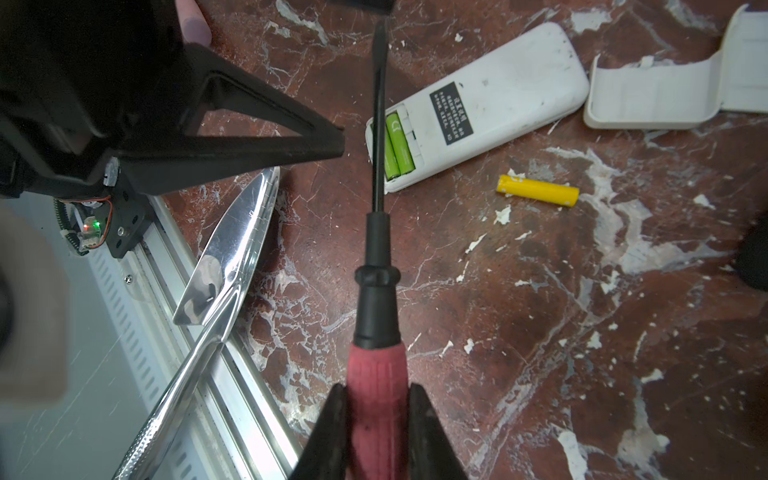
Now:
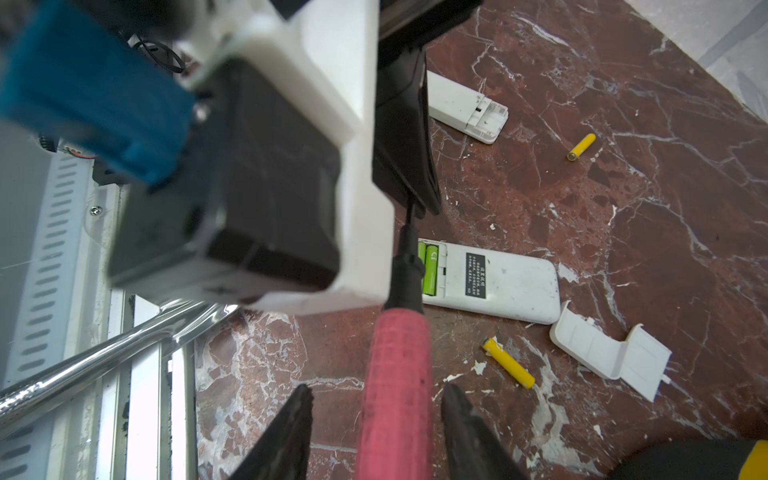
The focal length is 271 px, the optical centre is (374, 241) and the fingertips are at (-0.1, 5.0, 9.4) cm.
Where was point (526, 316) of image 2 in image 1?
[538, 119]
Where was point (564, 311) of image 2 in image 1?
[595, 75]
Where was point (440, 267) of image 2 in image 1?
[407, 134]
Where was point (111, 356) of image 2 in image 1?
[191, 370]
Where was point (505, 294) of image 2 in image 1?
[497, 109]
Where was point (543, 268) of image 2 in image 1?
[541, 38]
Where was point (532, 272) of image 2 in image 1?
[525, 54]
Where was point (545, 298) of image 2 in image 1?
[557, 76]
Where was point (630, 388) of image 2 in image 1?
[747, 115]
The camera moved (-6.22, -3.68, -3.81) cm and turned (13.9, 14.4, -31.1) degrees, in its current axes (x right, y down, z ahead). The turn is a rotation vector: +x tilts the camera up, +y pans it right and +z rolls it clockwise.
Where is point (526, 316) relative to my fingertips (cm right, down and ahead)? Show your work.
Match in image 1: (538, 119)
Lens distortion: small
Without the rotation = (538, 119) rotated by (-13.9, -14.4, 31.1) degrees = (470, 267)
Disparity in x = 470 - 526 = -56 px
Pixels from centre = 470 - 374 = 96 px
Depth = (focal length * move right - pixels from centre * move ahead) / disparity = (271 * (-6.22) - 96 * (-3.81)) / (-56) = (-1685.62 - (-365.76)) / (-56) = -1319.86 / (-56) = 23.6 cm
Right of the camera: about 13.3 cm
Down from the camera: about 6.1 cm
From the fingertips = (right, down, depth) - fingertips = (13.3, 6.1, 23.6) - (-0.1, 5.0, 9.4) = (13.4, 1.1, 14.2) cm
Between the fingers? no
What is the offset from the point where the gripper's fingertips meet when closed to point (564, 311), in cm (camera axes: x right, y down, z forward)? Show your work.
Match in image 1: (595, 75)
Lens distortion: small, but non-square pixels can throw off triangulation
Depth by eye: about 23.4 cm
Right of the camera: about 16.5 cm
Down from the camera: about 5.6 cm
From the fingertips = (right, down, depth) - fingertips = (16.5, 5.6, 23.4) - (-0.1, 5.0, 9.4) = (16.6, 0.6, 14.0) cm
Between the fingers? no
